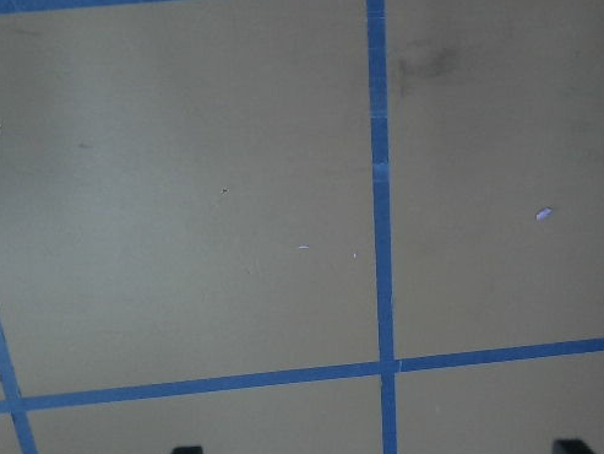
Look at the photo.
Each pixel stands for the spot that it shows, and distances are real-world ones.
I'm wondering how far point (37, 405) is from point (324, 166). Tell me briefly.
~24.6 centimetres
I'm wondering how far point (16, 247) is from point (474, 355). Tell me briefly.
~29.7 centimetres
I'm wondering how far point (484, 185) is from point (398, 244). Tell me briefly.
~6.3 centimetres
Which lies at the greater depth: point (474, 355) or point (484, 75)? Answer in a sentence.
Point (474, 355) is deeper.
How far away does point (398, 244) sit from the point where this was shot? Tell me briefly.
Around 34.9 centimetres.
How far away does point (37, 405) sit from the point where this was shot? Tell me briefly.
Depth: 38.0 centimetres.
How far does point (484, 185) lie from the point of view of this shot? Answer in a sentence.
Point (484, 185) sits about 33.9 centimetres away.
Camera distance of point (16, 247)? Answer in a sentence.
It's roughly 34.5 centimetres from the lens.
